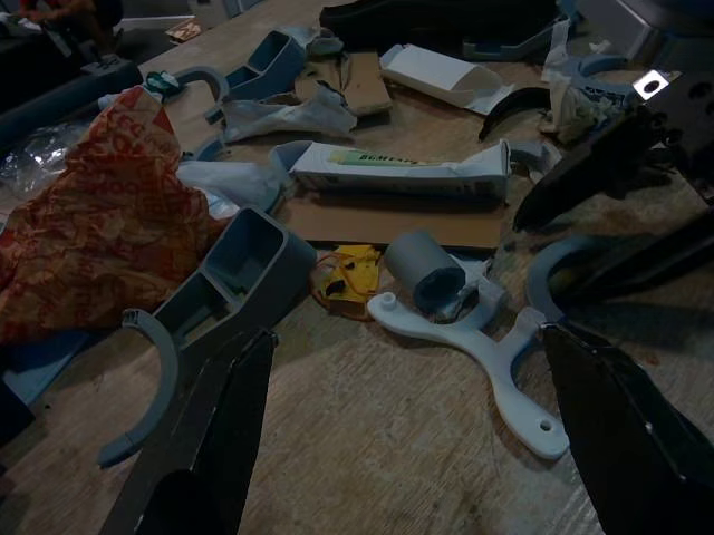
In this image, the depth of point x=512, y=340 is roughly 20.3 cm.
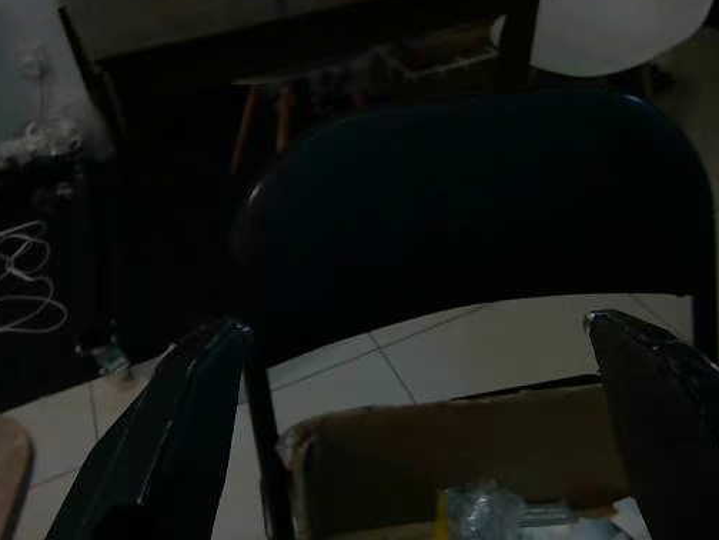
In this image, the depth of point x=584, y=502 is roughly 51.6 cm.
